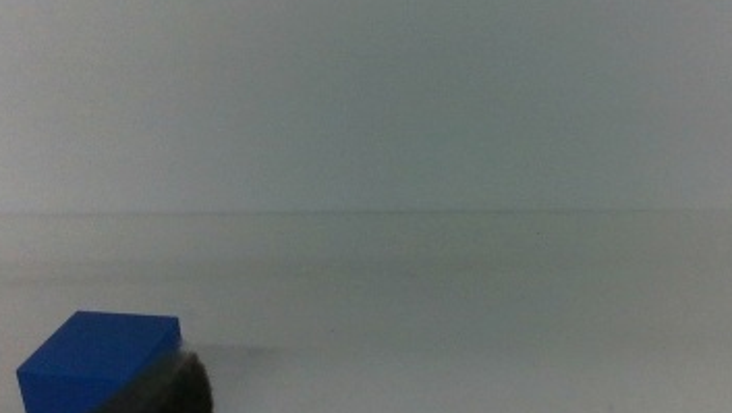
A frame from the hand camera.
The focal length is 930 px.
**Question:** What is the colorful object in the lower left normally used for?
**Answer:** Stacking or building

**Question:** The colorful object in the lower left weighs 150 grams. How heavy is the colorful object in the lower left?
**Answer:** It weighs 150 grams.

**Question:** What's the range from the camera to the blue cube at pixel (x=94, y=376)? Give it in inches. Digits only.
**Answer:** 15.8

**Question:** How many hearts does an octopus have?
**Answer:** An octopus has three hearts.

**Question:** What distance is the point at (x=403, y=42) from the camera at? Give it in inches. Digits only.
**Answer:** 24.3

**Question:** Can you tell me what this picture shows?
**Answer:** A blue block sits at the lower left of a plain pale surface, with a dark rounded shape partly in front of it and a blank greyish backdrop behind.

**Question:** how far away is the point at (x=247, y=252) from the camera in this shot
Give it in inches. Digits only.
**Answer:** 24.6

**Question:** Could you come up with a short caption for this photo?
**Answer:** Blue block on a pale surface

